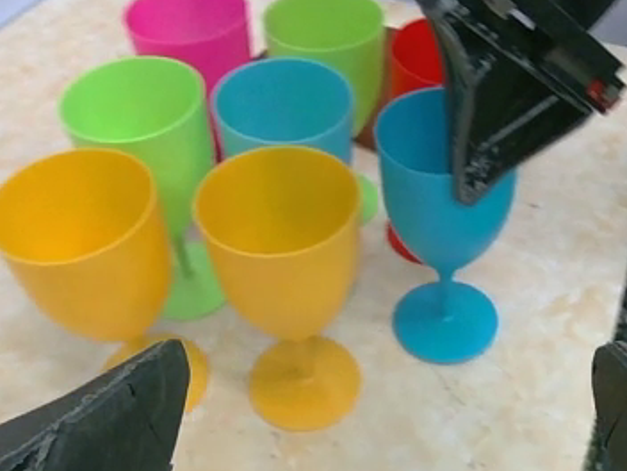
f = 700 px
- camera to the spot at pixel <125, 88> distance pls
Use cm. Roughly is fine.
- 45 cm.
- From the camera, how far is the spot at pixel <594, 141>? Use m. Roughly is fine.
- Depth: 0.62 m.
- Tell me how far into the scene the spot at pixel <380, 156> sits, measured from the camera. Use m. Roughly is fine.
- Depth: 0.38 m.
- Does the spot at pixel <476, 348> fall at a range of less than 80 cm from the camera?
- Yep.
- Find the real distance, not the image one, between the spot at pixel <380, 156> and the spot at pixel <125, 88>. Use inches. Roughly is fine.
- Looks like 7 in.
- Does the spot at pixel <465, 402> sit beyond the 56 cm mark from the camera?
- Nope.
